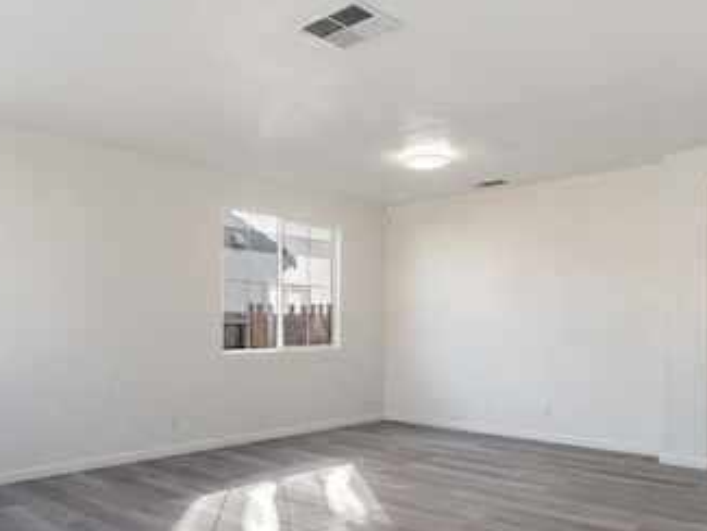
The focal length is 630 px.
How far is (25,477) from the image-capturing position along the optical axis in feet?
14.9

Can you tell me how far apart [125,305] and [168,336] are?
536 mm

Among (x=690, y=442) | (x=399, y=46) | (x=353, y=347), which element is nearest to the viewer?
(x=399, y=46)

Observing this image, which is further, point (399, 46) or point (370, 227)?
point (370, 227)

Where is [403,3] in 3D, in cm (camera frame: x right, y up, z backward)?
(21, 121, -312)

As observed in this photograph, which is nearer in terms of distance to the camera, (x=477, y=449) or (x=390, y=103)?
(x=390, y=103)

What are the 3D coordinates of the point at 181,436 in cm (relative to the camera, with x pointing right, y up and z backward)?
(-165, -163, -572)

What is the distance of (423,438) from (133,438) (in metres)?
3.13

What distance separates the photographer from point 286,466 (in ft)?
17.5

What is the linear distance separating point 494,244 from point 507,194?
567 millimetres

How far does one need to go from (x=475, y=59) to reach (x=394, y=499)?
2.93 m

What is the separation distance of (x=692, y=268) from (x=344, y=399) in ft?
12.5

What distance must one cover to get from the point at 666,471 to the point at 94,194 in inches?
214

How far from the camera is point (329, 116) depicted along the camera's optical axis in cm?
473

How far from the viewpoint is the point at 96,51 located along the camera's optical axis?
3.47 meters

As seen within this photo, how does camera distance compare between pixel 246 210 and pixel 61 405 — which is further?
pixel 246 210

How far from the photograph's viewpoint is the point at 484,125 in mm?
5048

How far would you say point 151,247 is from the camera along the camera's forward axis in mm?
5601

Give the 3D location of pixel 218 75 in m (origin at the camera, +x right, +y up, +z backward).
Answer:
(-0.84, 1.15, -3.87)

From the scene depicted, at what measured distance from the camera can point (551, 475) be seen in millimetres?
5338

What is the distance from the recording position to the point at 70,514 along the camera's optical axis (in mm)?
3780

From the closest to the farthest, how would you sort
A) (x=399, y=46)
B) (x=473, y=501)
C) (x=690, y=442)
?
(x=399, y=46) < (x=473, y=501) < (x=690, y=442)

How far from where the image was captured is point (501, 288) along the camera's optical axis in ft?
24.1
